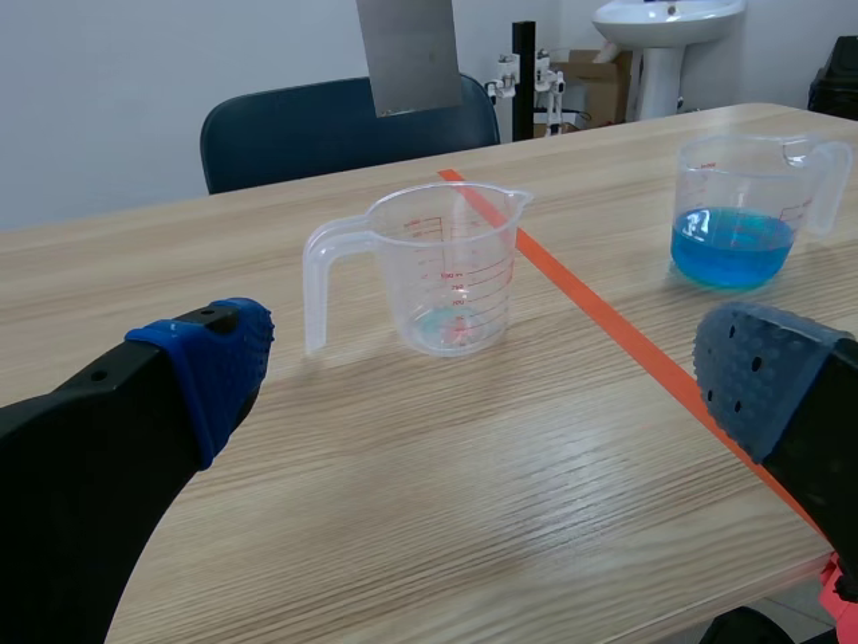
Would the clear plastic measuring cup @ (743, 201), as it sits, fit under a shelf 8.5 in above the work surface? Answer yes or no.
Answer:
Yes
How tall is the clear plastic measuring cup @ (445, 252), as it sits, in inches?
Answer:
3.5 in
